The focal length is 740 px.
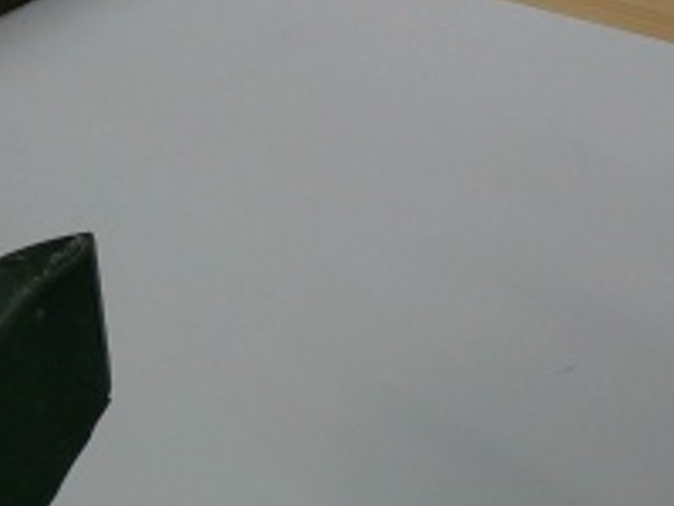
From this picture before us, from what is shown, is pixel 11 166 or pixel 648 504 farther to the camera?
pixel 11 166

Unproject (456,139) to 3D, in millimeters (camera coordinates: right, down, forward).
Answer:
(55, -52, 333)

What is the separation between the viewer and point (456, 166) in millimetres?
319

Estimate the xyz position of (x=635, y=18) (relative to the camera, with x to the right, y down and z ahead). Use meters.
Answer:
(0.181, -0.142, 0.429)

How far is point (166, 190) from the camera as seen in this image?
0.327 metres

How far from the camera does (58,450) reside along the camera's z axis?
3.27 inches

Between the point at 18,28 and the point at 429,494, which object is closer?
the point at 429,494

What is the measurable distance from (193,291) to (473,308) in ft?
0.346

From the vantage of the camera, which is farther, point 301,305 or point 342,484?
point 301,305

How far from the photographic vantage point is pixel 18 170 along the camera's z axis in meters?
0.348

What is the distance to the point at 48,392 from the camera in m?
0.080

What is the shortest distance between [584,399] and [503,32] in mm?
236

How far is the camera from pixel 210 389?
25.0 cm

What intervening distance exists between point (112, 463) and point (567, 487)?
0.138m

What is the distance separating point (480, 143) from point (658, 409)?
0.146 m

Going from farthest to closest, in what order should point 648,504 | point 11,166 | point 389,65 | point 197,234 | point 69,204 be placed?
1. point 389,65
2. point 11,166
3. point 69,204
4. point 197,234
5. point 648,504

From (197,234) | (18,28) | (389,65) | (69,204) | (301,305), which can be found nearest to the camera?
(301,305)

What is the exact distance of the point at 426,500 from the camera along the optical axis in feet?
0.708

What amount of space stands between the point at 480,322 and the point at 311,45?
0.211m

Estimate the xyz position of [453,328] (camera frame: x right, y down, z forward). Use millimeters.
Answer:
(41, 26, 258)

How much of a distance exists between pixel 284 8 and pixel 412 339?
262 millimetres

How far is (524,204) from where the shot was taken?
0.981ft

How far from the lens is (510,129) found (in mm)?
335
